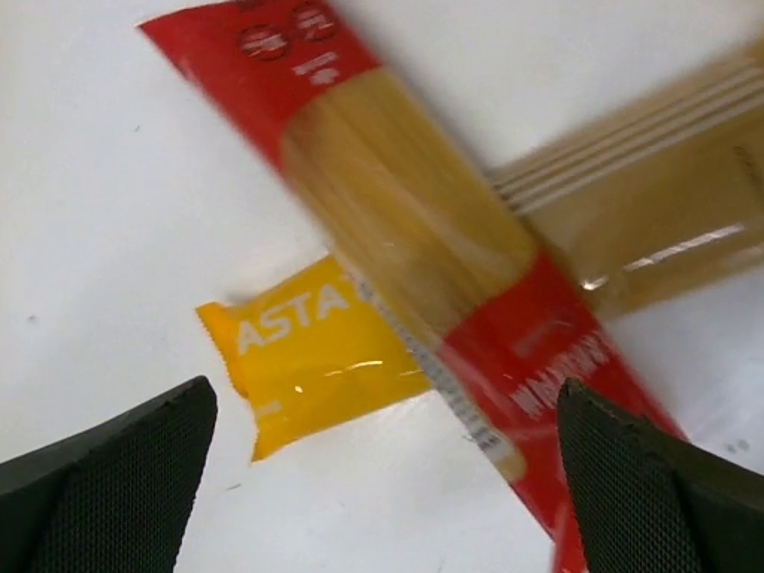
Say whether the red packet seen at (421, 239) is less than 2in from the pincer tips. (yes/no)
no
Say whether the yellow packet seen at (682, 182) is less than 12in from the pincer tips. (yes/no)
yes
